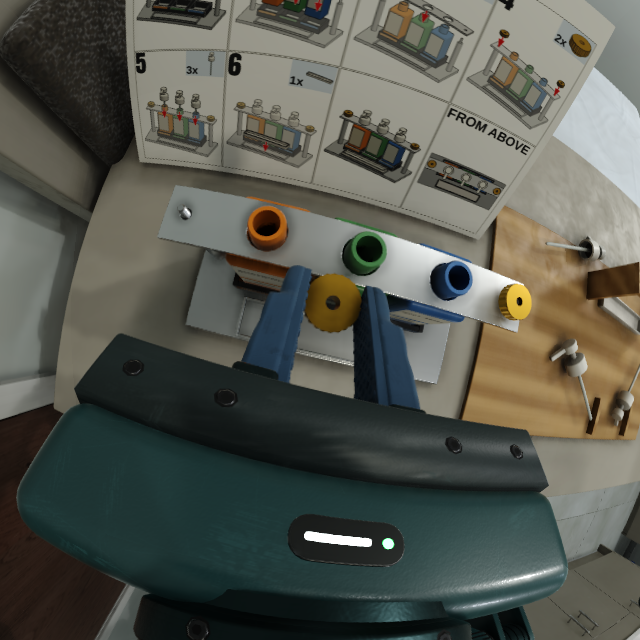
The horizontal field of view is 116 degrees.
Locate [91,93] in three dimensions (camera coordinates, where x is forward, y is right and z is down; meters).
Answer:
(0.199, -0.228, -0.226)

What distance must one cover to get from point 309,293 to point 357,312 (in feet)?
0.077

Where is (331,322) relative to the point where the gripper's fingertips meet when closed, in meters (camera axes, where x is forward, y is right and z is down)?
(-0.009, -0.001, 0.014)

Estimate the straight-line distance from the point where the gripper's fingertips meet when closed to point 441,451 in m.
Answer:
0.102

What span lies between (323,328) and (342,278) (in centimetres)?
2.5

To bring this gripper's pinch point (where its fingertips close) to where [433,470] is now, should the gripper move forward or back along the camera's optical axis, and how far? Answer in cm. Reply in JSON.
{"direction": "back", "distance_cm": 9.6}

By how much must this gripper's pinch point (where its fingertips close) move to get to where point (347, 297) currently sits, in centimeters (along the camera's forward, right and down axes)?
(-0.8, 0.6, 0.2)

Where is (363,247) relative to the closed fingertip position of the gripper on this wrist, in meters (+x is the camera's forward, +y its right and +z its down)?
(0.064, 0.024, -0.038)

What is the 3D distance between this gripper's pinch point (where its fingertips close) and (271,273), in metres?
0.070

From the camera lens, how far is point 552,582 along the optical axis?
36mm

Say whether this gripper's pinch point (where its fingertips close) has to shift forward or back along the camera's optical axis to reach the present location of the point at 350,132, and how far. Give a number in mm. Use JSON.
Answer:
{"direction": "forward", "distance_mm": 110}

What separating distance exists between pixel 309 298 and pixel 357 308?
2.2 cm

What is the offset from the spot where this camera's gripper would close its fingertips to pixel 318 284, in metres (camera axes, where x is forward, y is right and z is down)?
(-0.009, -0.007, -0.004)

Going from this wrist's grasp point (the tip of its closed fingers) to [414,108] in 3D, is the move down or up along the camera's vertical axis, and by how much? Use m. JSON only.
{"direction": "up", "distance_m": 0.176}

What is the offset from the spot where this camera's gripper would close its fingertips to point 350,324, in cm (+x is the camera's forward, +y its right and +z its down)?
(-0.8, 0.7, 1.5)

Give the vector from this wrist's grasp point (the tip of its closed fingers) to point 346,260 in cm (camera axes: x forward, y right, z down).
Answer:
(5.1, 1.1, -2.6)

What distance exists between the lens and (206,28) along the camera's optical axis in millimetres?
178

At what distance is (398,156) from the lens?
0.276 meters

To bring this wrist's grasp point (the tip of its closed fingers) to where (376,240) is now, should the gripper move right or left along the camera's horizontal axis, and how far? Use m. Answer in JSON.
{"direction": "right", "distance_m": 0.029}

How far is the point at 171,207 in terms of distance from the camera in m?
0.191
